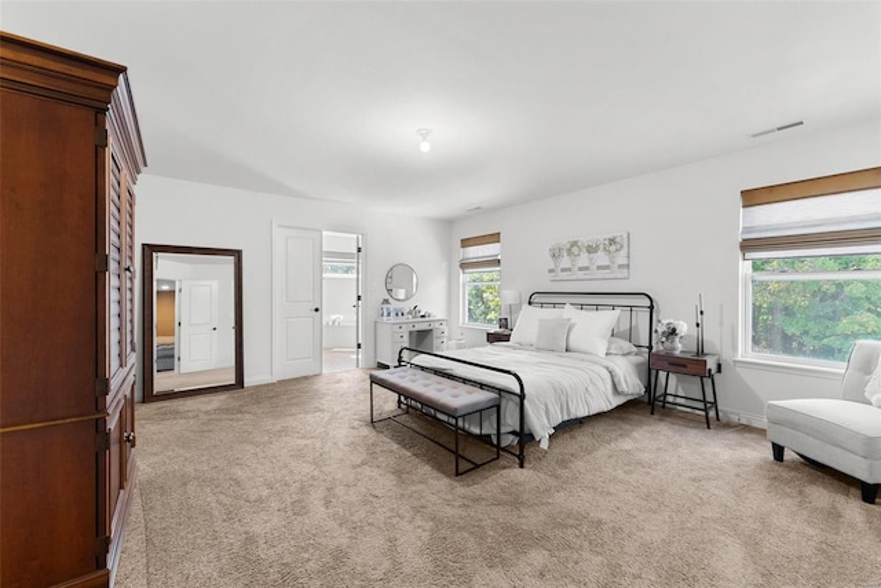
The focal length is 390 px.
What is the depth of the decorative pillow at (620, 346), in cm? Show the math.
Opposite edges: (607, 348), (637, 348)
Actual span: about 31.6 cm
Span in the image = 637 - 607 = 30 px
Distance from the camera = focal length * actual span / span in the image = 390 * 31.6 / 30 = 410.8 cm
